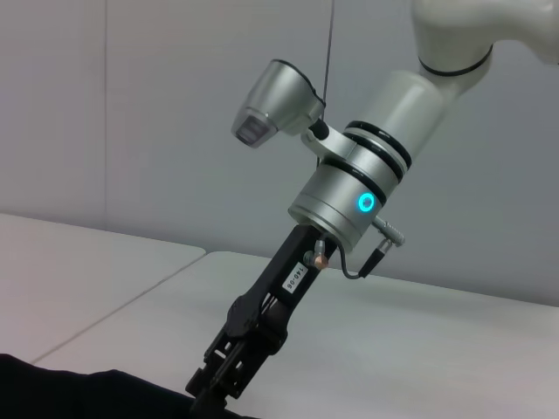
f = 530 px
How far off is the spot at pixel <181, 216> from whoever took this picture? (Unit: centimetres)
85.0
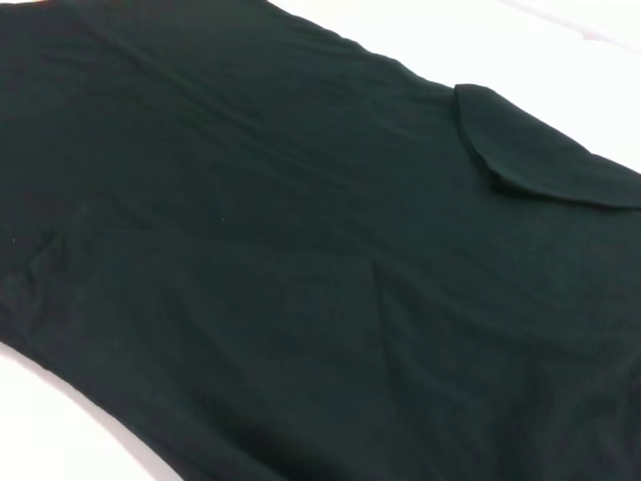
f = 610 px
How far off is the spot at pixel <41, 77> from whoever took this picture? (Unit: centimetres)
50.0
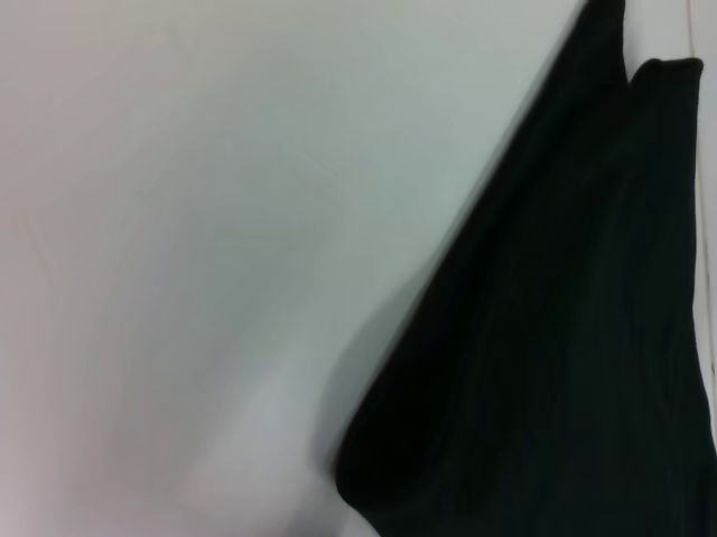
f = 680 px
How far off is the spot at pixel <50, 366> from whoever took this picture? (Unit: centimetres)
11.1
